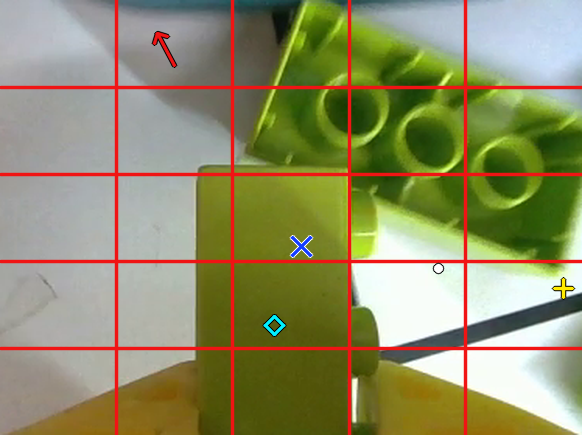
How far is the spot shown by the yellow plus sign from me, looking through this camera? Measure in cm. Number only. 14.2
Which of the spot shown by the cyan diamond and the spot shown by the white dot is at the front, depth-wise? spot shown by the cyan diamond
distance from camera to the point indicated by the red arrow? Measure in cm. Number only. 12.6
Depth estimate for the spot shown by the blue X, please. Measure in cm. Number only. 8.0
